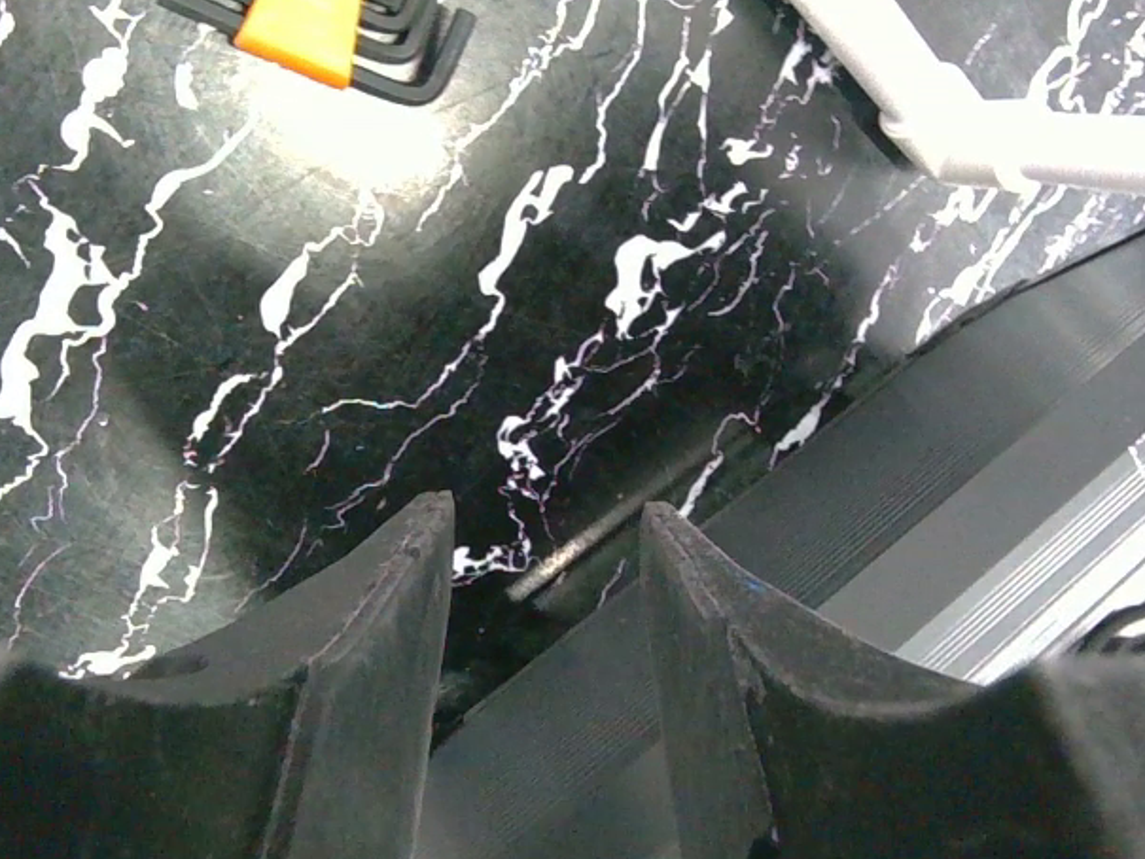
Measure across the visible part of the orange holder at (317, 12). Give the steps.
Actual span ~ 2.8 cm
Edges: (251, 4), (357, 21)
Span in pixels = sqrt((357 - 251)**2 + (21 - 4)**2) = 107 px
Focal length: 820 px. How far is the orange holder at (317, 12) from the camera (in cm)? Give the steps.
Depth = focal length * actual span / span in pixels = 820 * 2.8 / 107 = 21.5 cm
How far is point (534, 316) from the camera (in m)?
0.299
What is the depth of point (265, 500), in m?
0.280
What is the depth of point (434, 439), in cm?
30.0
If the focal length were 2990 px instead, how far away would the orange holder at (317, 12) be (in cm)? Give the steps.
Depth = focal length * actual span / span in pixels = 2990 * 2.8 / 107 = 78.2 cm
